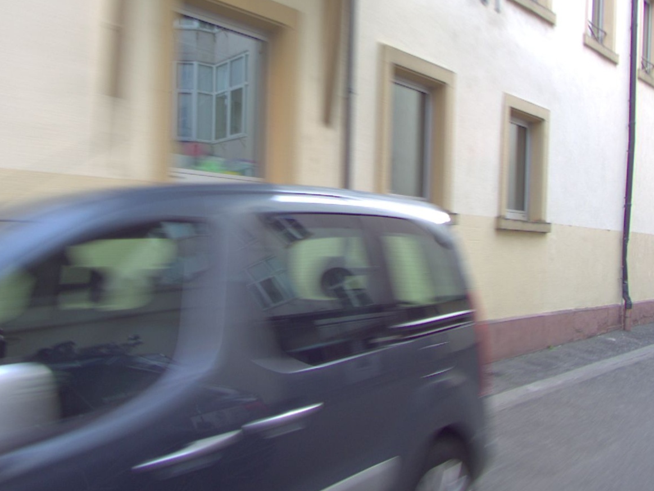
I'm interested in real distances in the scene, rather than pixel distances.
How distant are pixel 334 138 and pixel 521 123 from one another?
4.66m

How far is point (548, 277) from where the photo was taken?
8.93 m

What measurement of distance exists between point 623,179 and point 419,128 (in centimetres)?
590

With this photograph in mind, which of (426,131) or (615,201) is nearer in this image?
(426,131)

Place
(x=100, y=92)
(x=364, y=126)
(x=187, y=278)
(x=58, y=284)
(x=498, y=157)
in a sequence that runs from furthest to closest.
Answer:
(x=498, y=157), (x=364, y=126), (x=100, y=92), (x=187, y=278), (x=58, y=284)

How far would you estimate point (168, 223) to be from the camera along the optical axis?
5.55ft

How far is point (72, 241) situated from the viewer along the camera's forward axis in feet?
4.70

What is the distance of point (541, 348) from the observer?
28.3ft

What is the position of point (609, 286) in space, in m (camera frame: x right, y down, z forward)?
(4.88, 0.69, 10.72)

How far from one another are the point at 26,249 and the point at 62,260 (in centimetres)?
10

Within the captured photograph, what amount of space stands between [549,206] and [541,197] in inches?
6.8

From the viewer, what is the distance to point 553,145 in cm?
899

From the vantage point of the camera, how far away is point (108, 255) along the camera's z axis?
1.52 meters

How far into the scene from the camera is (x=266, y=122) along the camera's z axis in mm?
4974

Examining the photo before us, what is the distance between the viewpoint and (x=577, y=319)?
31.5 feet

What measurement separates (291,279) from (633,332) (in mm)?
9643

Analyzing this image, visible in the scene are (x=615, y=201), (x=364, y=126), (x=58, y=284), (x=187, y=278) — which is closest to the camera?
(x=58, y=284)

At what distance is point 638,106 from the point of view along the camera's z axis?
11261 mm

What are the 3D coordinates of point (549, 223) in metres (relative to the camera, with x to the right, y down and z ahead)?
(3.17, -0.31, 8.73)

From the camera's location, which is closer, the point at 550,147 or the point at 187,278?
the point at 187,278

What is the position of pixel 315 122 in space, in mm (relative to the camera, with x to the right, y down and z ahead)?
(-129, -1097, 5241)

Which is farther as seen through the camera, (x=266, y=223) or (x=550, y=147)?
(x=550, y=147)

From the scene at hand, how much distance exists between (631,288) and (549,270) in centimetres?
318
